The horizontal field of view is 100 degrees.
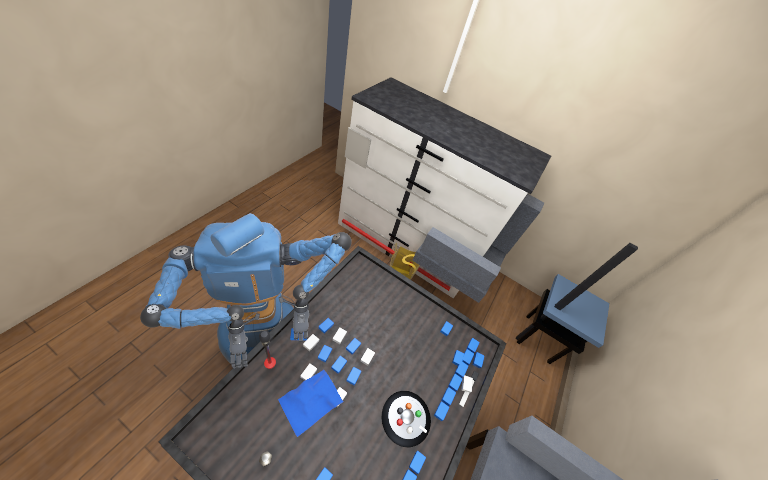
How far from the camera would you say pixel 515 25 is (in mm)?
2119

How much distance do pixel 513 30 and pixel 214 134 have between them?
2.43m

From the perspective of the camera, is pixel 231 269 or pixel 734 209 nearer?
pixel 231 269

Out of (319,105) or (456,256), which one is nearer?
(456,256)

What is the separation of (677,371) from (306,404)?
199.0 cm

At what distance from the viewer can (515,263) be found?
3.23m

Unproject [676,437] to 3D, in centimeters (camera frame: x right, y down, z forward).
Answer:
(139.3, 94.1, 153.5)

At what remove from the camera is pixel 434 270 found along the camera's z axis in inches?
105.25

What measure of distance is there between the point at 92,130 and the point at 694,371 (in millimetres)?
3672

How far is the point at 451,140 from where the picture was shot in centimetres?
224.1

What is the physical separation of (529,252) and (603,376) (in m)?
1.15

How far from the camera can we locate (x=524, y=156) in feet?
7.53

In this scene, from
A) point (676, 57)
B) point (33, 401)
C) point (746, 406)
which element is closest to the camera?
point (746, 406)

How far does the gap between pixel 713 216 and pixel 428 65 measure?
2246 millimetres

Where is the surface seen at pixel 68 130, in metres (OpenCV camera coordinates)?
(-1.851, -0.642, 1.891)

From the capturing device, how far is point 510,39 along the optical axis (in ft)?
7.15

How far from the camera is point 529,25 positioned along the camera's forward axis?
2.08m

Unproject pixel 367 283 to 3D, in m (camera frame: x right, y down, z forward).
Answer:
(-0.110, 0.289, 2.141)

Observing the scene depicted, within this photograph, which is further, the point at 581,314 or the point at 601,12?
the point at 581,314

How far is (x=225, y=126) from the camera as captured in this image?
2.79 m

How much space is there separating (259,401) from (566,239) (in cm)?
262.1

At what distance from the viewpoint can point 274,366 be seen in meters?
1.70

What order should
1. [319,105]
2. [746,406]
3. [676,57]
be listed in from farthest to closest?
[319,105], [676,57], [746,406]
